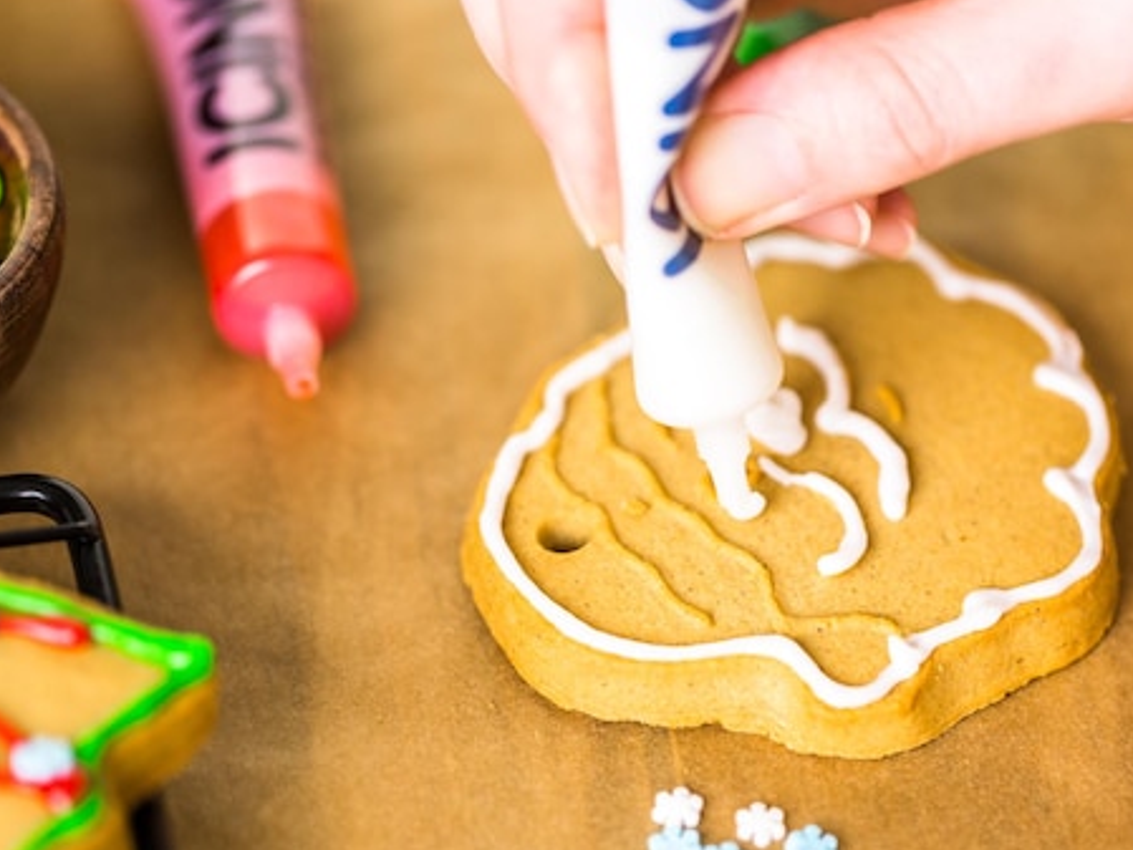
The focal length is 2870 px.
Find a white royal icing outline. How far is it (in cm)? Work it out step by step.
Pixel: (780, 646)
Edges: (488, 551), (1109, 435)
Apparent size = sqrt((1109 - 488)^2 + (551 - 435)^2) = 632 px
Real size ≈ 7.7 cm
Depth = focal length * real size / apparent size = 2870 * 7.7 / 632 = 35.0 cm
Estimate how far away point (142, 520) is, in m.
0.356
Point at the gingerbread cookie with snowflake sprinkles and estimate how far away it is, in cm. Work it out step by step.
Pixel: (841, 533)
Edges: (478, 604), (1119, 442)
Apparent size = sqrt((1119 - 478)^2 + (604 - 442)^2) = 661 px
Real size ≈ 7.9 cm
Depth = focal length * real size / apparent size = 2870 * 7.9 / 661 = 34.3 cm
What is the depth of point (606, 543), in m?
0.341
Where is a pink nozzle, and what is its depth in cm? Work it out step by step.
Pixel: (293, 349)
Edges: (283, 306), (304, 399)
Apparent size = sqrt((304 - 283)^2 + (399 - 306)^2) = 95 px
Real size ≈ 1.2 cm
Depth = focal length * real size / apparent size = 2870 * 1.2 / 95 = 36.3 cm
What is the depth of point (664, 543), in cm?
34.1
